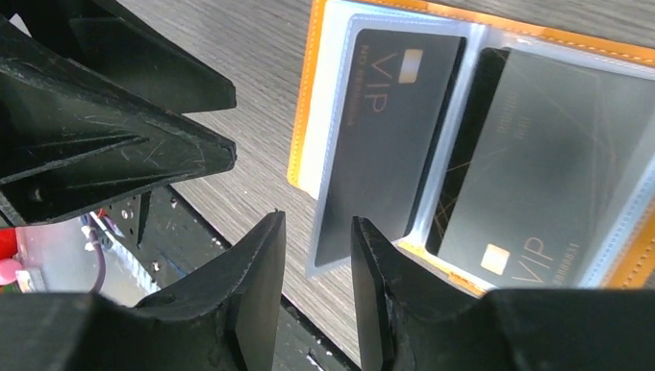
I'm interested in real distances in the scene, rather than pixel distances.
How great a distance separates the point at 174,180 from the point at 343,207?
0.07 metres

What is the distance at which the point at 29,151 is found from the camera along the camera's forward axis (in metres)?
0.14

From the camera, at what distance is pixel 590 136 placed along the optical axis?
0.13 m

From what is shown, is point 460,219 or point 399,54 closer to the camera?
point 399,54

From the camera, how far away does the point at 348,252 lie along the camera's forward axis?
16.0 cm

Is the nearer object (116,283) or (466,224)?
(466,224)

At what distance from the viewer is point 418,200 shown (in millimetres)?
175

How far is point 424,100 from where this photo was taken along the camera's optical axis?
149 millimetres

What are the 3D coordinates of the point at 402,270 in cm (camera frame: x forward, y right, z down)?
(9.2, 1.6, 1.9)

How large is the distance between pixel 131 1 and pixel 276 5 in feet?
0.50

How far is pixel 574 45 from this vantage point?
0.435ft

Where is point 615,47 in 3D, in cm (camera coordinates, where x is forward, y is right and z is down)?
(12.7, 8.9, -4.3)

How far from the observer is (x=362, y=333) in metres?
0.11

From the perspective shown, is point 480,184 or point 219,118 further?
point 219,118

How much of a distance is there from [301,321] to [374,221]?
0.13 metres

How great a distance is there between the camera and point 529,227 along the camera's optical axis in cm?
15.0

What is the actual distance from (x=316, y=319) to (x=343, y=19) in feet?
0.56
